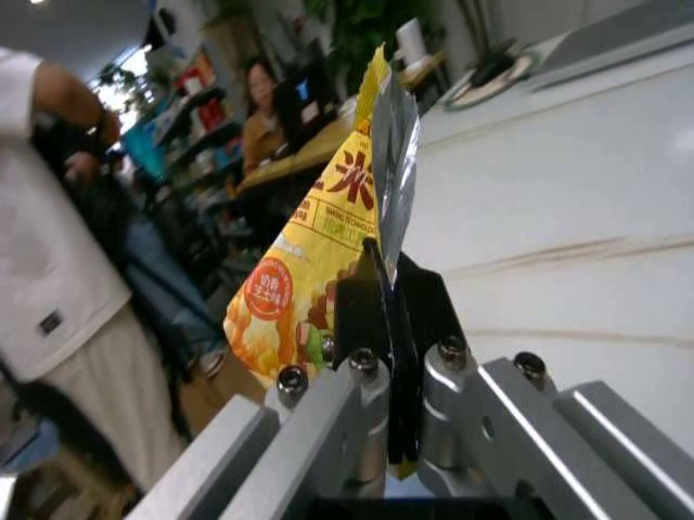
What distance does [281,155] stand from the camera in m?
1.89

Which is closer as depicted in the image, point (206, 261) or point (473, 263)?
point (473, 263)

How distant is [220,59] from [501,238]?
9.683ft

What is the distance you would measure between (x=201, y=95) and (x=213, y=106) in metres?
0.11

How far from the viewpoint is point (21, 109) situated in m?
0.84

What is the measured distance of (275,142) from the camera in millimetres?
2141

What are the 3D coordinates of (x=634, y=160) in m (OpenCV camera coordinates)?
(0.304, -0.080, 0.365)

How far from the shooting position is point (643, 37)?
50.9 centimetres

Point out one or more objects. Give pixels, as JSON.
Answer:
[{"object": "yellow wrapper", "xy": [315, 270]}]

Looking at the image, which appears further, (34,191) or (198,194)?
(198,194)

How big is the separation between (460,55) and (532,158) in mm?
2540

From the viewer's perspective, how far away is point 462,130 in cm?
69.0

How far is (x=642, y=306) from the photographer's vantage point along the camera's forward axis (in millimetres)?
254

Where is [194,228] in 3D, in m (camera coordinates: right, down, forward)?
(-1.405, -0.245, 3.283)

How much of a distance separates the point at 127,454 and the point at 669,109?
132.8 centimetres

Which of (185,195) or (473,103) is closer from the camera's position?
(473,103)

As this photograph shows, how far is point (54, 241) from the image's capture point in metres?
0.91

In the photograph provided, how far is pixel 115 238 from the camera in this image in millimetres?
1121
